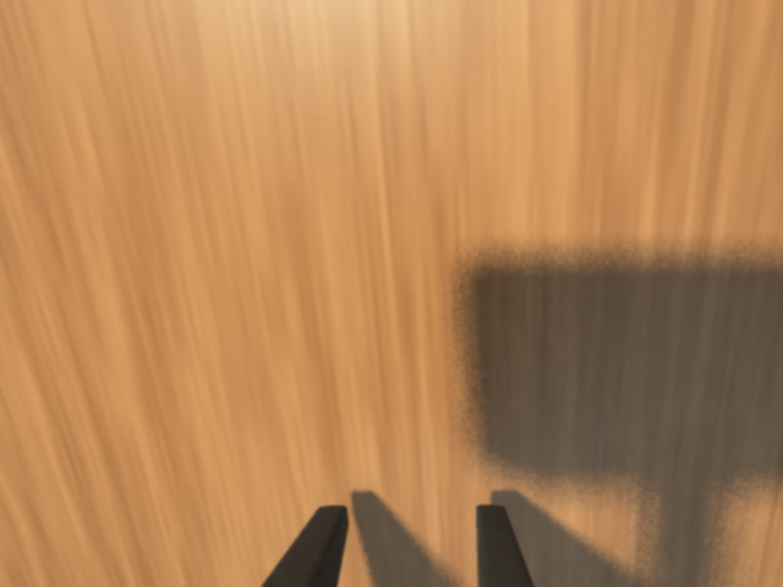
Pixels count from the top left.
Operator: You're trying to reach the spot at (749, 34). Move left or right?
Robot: right
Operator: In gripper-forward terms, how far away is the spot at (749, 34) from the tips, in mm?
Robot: 12
